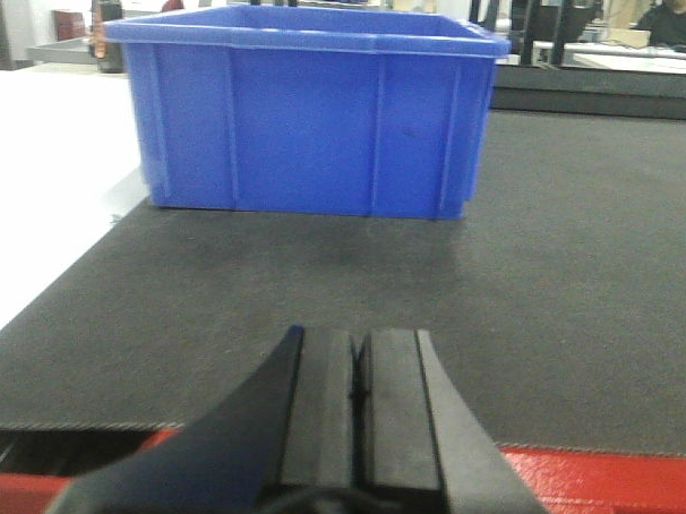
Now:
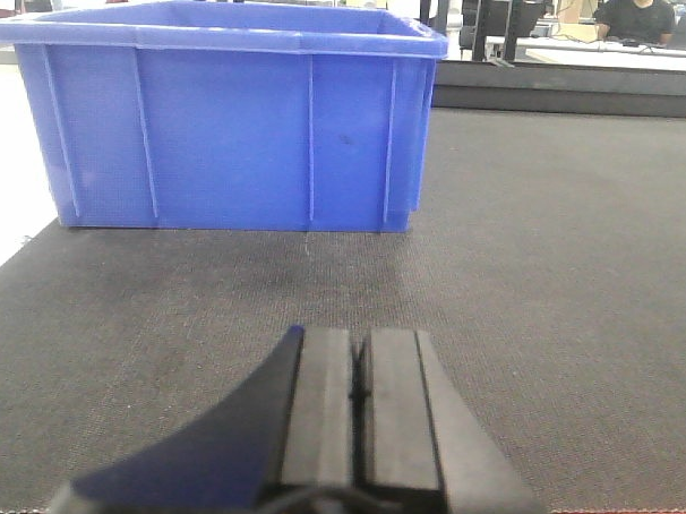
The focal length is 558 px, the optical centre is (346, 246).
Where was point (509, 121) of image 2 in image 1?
[558, 122]
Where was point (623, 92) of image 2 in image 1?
[673, 96]
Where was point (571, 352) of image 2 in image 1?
[615, 327]
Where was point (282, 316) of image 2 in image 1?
[351, 286]
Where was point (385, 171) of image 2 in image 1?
[443, 163]
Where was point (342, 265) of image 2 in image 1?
[402, 246]
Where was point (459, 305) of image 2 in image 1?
[511, 284]
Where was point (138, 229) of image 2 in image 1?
[218, 210]
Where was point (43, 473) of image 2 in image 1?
[166, 397]
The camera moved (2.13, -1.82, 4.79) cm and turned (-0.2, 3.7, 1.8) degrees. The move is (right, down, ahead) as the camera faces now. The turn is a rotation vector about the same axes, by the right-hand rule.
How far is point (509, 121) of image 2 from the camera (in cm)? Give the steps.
Match in image 1: (558, 122)
Lens distortion: small
With the camera's turn undone = (558, 122) rotated by (0.2, -3.7, -1.8) degrees = (514, 117)
Parallax in x = 514 - 509 = 5 px, too small to triangulate
Estimated depth ≈ 98.3 cm
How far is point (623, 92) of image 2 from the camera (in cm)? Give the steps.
Match in image 1: (673, 96)
Lens distortion: small
With the camera's turn undone = (673, 96) rotated by (0.2, -3.7, -1.8) degrees = (622, 90)
Parallax in y = 90 - 92 = -2 px, too small to triangulate
Estimated depth ≈ 105.1 cm
